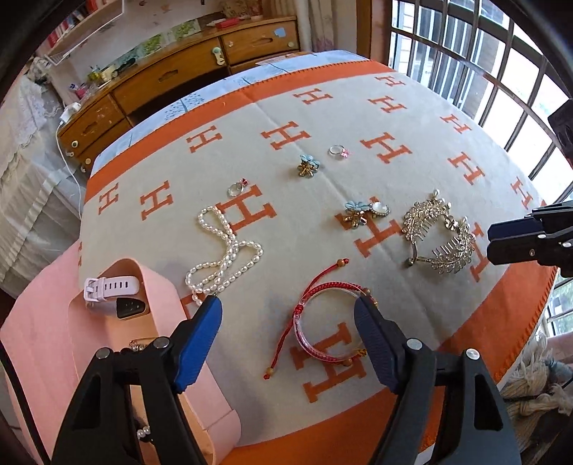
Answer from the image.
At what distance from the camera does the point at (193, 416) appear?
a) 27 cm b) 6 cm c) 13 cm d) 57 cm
c
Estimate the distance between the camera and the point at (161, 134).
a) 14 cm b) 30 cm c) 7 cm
b
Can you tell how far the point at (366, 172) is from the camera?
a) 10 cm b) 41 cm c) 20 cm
c
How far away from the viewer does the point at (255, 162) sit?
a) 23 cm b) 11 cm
a
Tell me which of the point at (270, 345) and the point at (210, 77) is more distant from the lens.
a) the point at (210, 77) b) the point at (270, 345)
a
